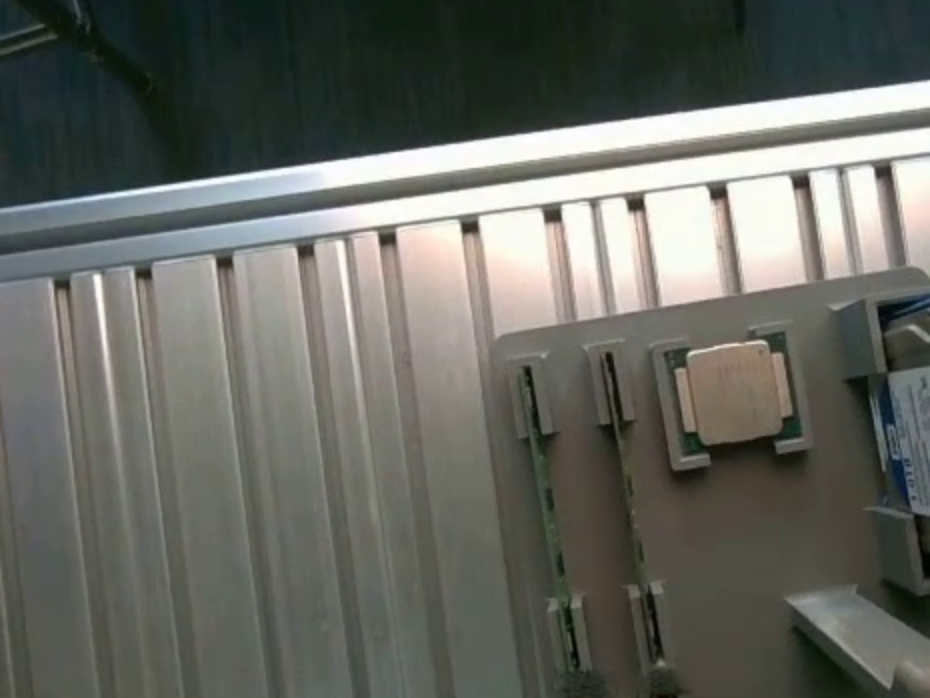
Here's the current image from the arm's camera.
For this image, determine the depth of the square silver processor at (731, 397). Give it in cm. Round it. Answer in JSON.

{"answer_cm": 35}

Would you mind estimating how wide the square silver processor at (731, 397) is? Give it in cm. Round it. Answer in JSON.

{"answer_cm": 5}

